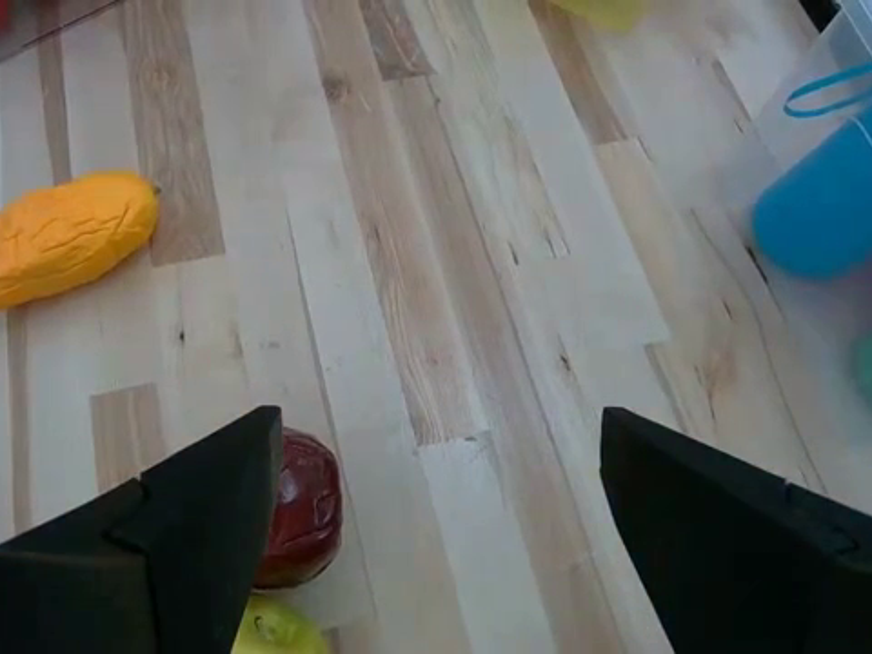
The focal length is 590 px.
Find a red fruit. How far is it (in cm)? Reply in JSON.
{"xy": [306, 518], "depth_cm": 26.0}
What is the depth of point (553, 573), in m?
0.321
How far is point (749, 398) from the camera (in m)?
0.363
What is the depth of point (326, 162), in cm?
40.3
